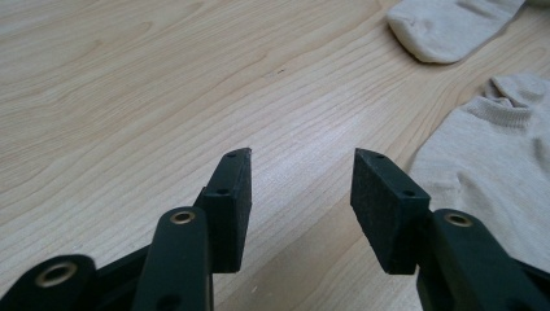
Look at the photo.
For this image, is point (292, 61) less than 0.09 m away from the camera? True or false?
Answer: False.
Next, the distance between point (192, 20) and point (39, 130).
Answer: 0.142 m.
Camera-to-point (61, 128) range?
Answer: 0.174 m.
Is point (192, 20) more remote from the camera than point (108, 209)? True or false?
Answer: True.
Along the viewing direction, how far away is point (39, 130)?
Answer: 0.173 m.
How far is it from point (61, 128) over to point (292, 61)?
Answer: 0.161 m.
